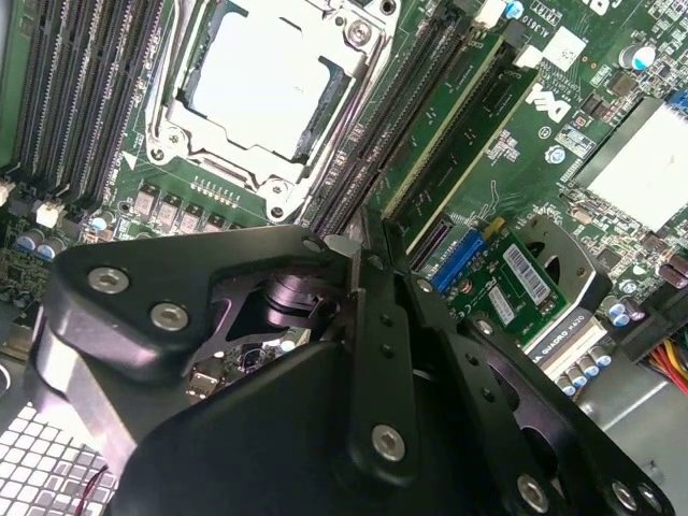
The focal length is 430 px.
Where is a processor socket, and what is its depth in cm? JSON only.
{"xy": [273, 81], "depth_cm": 16.0}
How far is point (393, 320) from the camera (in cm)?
9.9
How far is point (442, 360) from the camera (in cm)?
9.7
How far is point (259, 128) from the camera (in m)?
0.169
